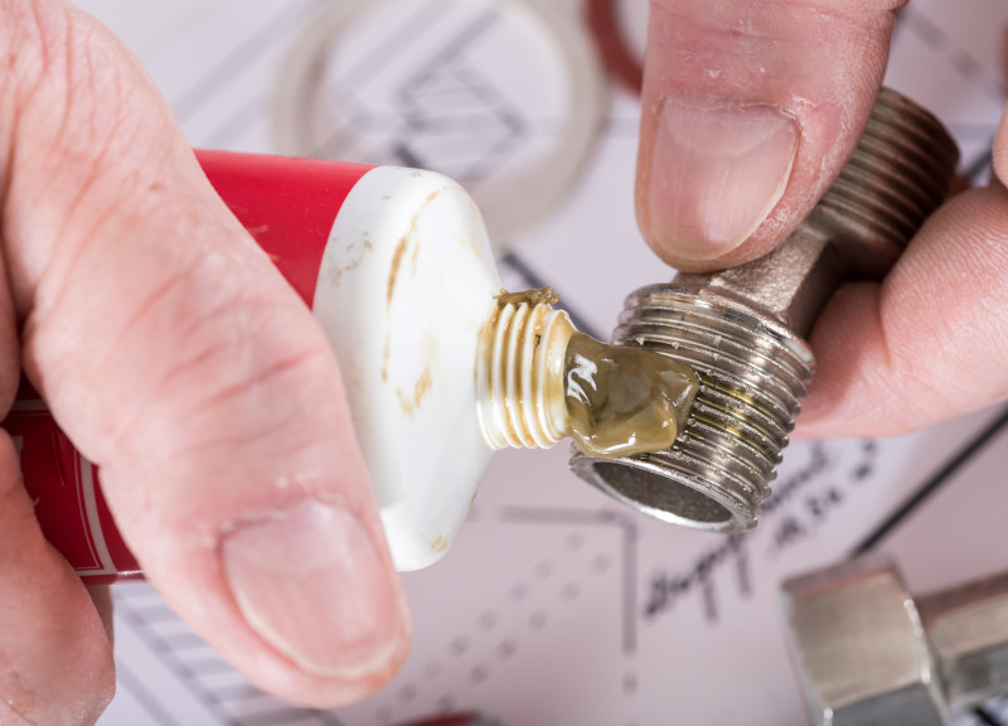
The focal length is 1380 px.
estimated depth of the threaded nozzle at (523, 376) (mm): 139
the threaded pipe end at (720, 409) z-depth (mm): 144
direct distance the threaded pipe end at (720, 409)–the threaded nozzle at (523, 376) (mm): 22
